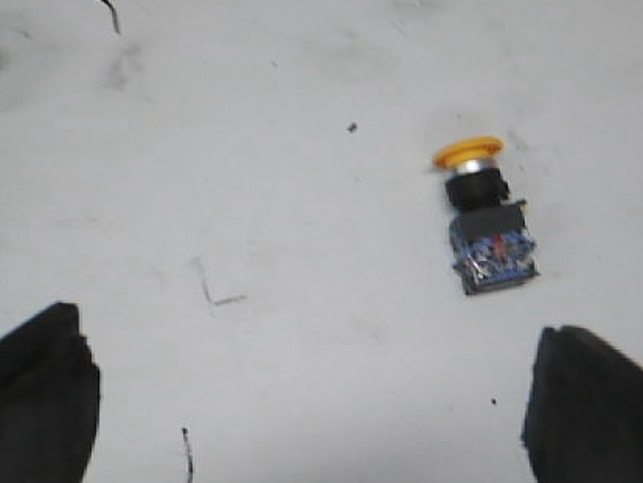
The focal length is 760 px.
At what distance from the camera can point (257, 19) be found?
438mm

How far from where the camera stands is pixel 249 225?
15.90 inches

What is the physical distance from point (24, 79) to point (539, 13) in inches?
11.76

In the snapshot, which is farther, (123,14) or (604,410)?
(123,14)

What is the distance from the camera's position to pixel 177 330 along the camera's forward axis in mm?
388

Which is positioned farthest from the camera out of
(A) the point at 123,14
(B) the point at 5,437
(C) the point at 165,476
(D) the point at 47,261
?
(A) the point at 123,14

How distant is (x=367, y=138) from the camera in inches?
16.51

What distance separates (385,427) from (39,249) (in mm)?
199

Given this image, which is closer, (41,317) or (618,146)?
(41,317)

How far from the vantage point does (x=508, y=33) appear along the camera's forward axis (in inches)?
17.25

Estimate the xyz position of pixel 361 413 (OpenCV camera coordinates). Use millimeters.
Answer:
(19, 84, 379)

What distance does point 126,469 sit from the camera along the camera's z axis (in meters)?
0.370

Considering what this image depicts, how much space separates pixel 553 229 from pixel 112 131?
0.245m

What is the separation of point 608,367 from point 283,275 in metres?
0.307

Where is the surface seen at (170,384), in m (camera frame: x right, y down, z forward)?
(-0.074, 0.070, 0.381)

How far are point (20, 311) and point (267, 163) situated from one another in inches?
5.76

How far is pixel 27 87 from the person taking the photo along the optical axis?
42.4 cm

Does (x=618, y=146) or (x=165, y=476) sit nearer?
(x=165, y=476)

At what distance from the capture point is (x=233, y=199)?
408 millimetres

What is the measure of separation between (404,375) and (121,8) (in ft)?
0.860

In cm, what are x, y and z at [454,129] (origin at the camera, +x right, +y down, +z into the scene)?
(7.4, -6.2, 42.2)

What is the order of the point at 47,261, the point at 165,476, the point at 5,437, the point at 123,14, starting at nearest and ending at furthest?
the point at 5,437 → the point at 165,476 → the point at 47,261 → the point at 123,14

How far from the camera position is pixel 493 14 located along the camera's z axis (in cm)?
44.2
